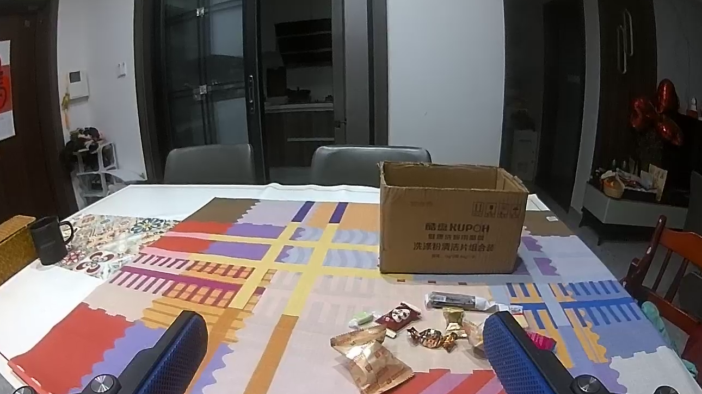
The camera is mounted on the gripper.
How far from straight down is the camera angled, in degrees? 70
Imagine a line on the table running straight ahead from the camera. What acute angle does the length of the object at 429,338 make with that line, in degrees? 79
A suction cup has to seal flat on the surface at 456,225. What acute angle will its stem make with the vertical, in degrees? 88
